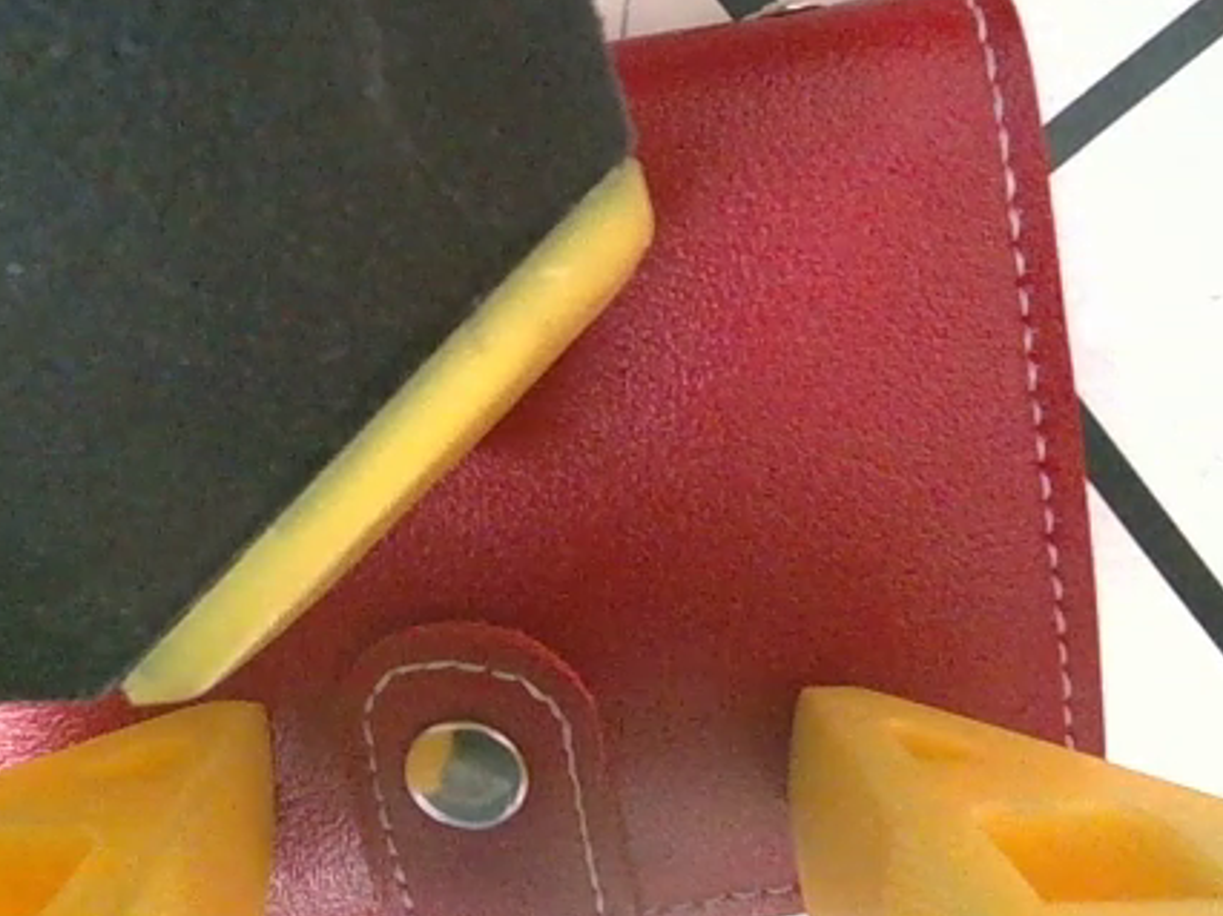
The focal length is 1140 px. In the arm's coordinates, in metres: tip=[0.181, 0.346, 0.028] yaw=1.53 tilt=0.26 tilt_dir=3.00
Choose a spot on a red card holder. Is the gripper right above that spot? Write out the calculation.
Red card holder: at (828, 386)
Spot straight below the gripper: (535, 758)
Offset right in the picture: about 0.023 m
Offset up in the picture: about 0.031 m
Picture right, in the arm's axes = (cos(yaw), sin(yaw)) = (cos(1.53), sin(1.53)) = (0.041, 0.999)
Picture up, in the arm's axes = (-sin(yaw), cos(yaw)) = (-0.999, 0.041)
Move = offset right * picture right + offset up * picture up = 0.023 * (0.041, 0.999) + 0.031 * (-0.999, 0.041) = (-0.030, 0.024) m
New position = tip + move = (0.181, 0.346) + (-0.030, 0.024) = (0.151, 0.370) m
Distance to move = sqrt((-0.030)^2 + 0.024^2) = 0.038 m
Lined up (within 0.02 m)? 0.038 >= 0.02, so no
